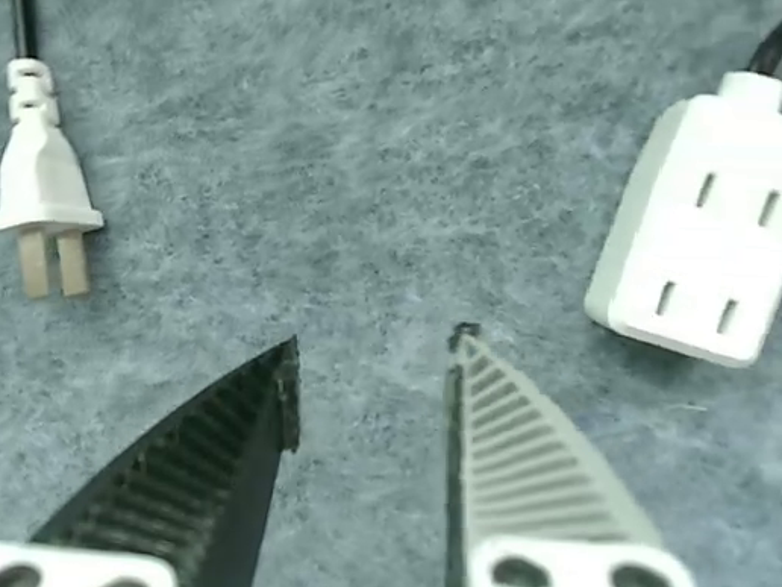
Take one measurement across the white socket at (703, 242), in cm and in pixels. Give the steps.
True size ≈ 5.6 cm
Opposite edges: (664, 347), (767, 75)
Apparent size = √((767 − 664)² + (347 − 75)²) = 291 px
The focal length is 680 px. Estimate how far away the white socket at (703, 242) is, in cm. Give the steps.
Depth = focal length × true size ÷ apparent size = 680 × 5.6 ÷ 291 = 13.1 cm
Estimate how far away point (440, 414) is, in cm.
15.8
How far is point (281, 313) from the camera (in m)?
0.160
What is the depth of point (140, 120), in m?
0.159
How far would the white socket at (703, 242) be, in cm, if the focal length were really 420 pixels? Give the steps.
Depth = focal length × true size ÷ apparent size = 420 × 5.6 ÷ 291 = 8.1 cm
